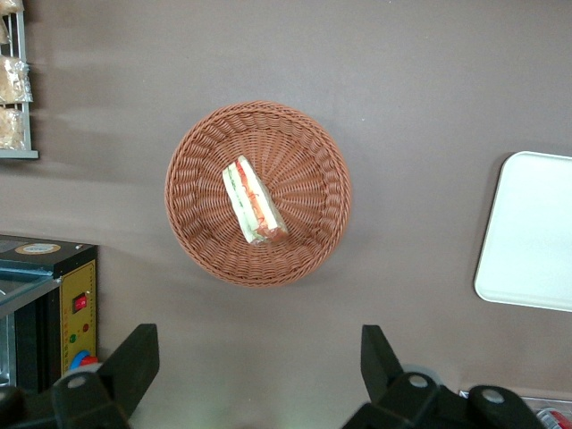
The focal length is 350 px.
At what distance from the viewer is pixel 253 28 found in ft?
1.801

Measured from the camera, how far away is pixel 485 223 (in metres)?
0.596

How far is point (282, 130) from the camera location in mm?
565

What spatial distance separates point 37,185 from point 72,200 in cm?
6.5

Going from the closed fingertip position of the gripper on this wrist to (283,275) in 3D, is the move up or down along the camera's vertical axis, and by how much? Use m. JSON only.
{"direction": "down", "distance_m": 0.040}

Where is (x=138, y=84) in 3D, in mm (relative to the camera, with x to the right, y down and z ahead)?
(-248, -222, 569)

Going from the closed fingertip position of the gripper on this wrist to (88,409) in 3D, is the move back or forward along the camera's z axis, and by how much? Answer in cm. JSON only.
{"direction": "back", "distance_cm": 7.4}

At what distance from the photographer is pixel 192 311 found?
0.639 meters

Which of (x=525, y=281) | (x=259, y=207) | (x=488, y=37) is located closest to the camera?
(x=259, y=207)

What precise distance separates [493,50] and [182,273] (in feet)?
2.091

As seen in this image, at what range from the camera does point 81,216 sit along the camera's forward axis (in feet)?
2.007

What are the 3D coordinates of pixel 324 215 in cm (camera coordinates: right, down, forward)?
(6.0, -0.6, 57.4)

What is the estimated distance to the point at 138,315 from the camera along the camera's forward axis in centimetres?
64.4

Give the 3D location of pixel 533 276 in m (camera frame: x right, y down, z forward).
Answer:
(0.432, 0.101, 0.608)

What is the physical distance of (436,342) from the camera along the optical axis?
2.092 ft

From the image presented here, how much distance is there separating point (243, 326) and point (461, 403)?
22.68 inches

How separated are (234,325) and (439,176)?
44.9cm

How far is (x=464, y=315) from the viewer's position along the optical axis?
0.627 metres

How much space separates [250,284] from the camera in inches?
22.48

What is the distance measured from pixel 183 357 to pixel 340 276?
1.102 feet

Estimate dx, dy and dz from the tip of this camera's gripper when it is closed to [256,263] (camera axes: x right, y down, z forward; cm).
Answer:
(-4.2, 2.3, 43.1)

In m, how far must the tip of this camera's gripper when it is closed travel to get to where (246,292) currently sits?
0.478

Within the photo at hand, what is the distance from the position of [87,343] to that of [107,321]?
5.1 centimetres

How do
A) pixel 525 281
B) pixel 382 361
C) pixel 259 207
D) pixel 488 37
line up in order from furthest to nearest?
pixel 525 281
pixel 488 37
pixel 259 207
pixel 382 361

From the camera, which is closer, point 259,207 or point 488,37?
point 259,207

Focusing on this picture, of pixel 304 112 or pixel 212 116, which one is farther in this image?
pixel 304 112

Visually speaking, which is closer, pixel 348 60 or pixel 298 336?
pixel 348 60
